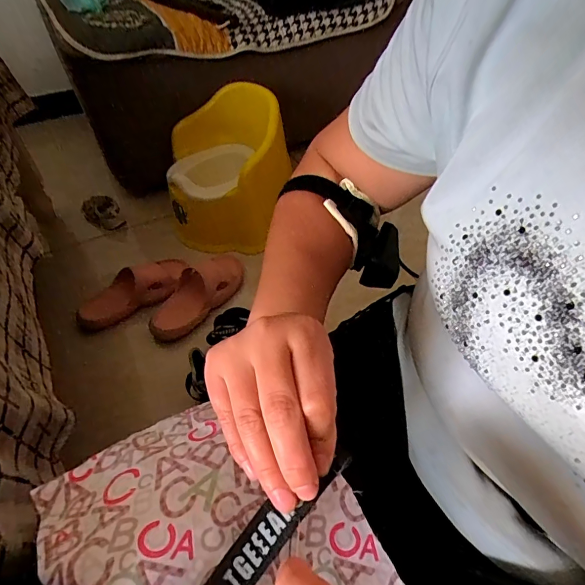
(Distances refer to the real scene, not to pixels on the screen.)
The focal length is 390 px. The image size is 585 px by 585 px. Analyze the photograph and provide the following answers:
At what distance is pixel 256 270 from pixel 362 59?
738mm

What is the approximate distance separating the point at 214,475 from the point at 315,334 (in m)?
0.11

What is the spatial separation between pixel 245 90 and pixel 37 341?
0.78m

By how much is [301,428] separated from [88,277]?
94.2 centimetres

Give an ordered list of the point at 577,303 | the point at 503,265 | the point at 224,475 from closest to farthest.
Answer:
1. the point at 577,303
2. the point at 503,265
3. the point at 224,475

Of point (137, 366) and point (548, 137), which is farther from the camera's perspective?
point (137, 366)

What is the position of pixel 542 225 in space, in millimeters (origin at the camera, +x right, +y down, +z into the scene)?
(117, -32, 185)

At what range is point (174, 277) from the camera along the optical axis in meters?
0.87

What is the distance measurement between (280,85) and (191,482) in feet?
3.38

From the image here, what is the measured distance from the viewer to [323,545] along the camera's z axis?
23.5 cm

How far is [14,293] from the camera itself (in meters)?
0.50

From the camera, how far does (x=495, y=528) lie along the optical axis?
25.5 cm

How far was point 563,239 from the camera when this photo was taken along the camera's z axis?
0.587 feet

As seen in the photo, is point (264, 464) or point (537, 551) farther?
point (537, 551)

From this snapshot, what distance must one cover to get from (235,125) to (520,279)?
3.526 feet

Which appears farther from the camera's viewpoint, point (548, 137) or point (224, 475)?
point (224, 475)

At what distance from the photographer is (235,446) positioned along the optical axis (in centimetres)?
20.2

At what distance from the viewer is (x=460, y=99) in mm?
212

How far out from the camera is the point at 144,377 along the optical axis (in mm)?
758

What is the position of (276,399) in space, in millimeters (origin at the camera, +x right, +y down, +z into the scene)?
(-7, 50, 184)

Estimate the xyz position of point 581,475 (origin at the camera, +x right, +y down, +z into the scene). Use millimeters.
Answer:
(140, 89, 192)

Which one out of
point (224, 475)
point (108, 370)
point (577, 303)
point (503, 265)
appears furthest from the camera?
point (108, 370)

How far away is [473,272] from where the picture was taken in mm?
212
